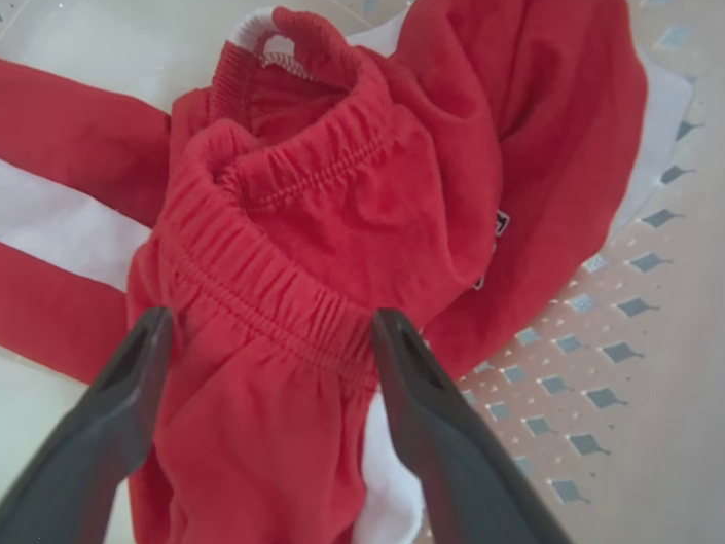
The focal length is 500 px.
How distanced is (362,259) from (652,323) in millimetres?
68

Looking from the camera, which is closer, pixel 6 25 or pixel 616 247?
pixel 616 247

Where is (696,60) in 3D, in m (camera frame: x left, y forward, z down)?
(-0.083, 0.141, -0.053)

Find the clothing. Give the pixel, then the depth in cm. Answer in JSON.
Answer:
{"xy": [312, 221], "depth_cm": 12.7}

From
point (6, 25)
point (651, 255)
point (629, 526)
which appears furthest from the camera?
point (6, 25)

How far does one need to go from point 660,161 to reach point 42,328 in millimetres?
187

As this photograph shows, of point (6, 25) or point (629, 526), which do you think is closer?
point (629, 526)

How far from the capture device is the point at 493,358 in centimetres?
15.6

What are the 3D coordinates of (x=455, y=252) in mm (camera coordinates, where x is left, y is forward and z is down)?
(-25, 143, -5)

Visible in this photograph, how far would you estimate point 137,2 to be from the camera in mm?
190

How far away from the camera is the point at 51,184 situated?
151 mm

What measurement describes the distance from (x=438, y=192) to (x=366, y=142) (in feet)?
0.075

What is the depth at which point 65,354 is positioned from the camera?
0.157m

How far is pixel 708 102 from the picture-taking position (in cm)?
13.6

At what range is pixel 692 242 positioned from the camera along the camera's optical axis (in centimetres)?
12.6

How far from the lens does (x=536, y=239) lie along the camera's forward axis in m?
0.146

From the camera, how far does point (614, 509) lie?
11.4 cm

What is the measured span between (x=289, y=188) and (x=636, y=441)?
0.096 metres
